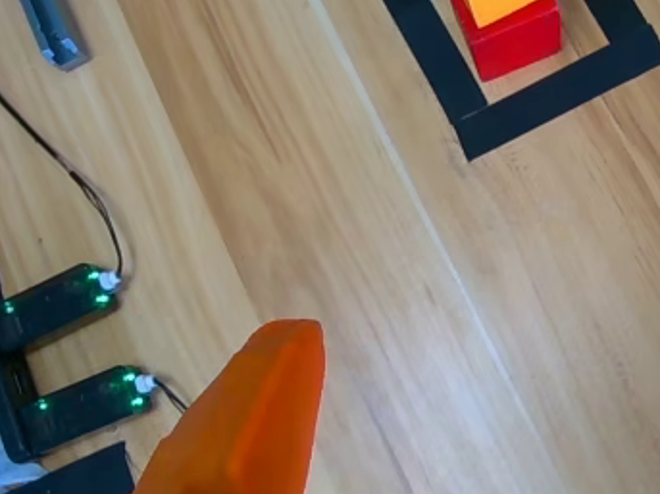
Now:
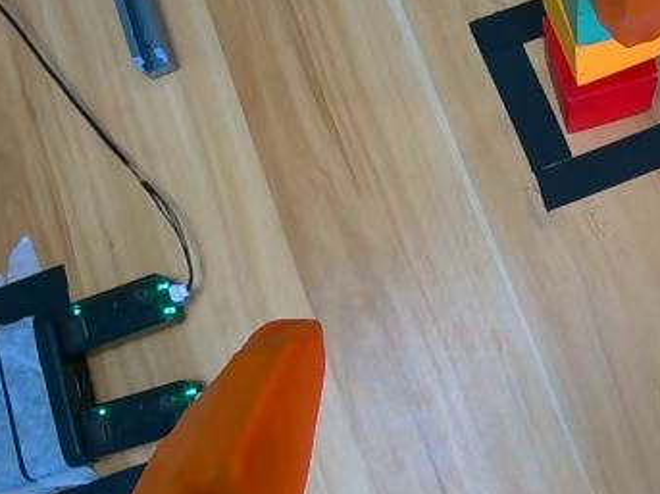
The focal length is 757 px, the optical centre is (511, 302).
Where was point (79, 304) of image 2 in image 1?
[11, 301]
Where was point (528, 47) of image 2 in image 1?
[435, 0]
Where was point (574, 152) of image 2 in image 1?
[490, 100]
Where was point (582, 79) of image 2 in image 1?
[481, 21]
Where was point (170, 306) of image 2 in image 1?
[102, 294]
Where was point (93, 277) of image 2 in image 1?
[24, 274]
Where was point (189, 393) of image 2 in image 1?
[127, 378]
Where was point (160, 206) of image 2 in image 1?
[89, 196]
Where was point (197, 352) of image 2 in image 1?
[133, 337]
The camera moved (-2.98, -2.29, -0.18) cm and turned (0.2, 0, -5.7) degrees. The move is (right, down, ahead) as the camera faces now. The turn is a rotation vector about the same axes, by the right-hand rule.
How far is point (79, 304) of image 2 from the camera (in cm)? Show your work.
Match in image 1: (11, 301)
Lens distortion: too large to triangulate
Estimated depth ≈ 34.7 cm
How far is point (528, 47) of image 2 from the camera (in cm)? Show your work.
Match in image 1: (435, 0)
Lens distortion: small
Corrected for the turn = (435, 0) rotated by (-0.2, 0, 5.7) degrees = (465, -3)
Disparity in x = 465 - 528 = -63 px
Pixels from centre = 465 - 511 = -46 px
Depth = (focal length * move right - pixels from centre * move ahead) / disparity = (757 * (-2.98) - (-46) * (-0.18)) / (-63) = (-2255.86 - 8.28) / (-63) = -2264.14 / (-63) = 35.9 cm
